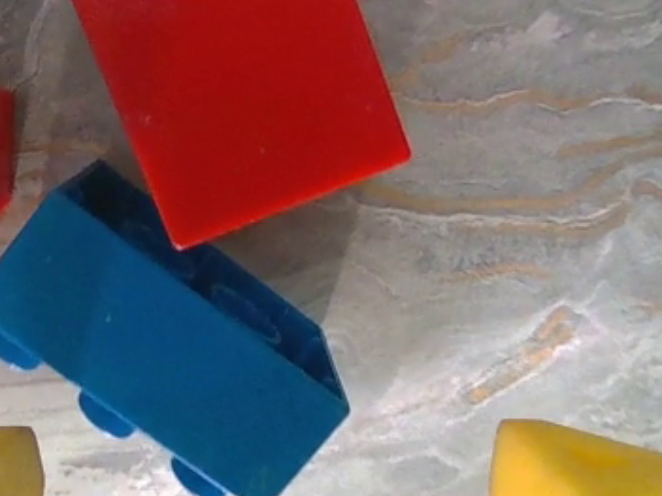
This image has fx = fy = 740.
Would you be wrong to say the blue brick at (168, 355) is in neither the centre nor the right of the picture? No.
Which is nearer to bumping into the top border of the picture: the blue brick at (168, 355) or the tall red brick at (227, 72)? The tall red brick.
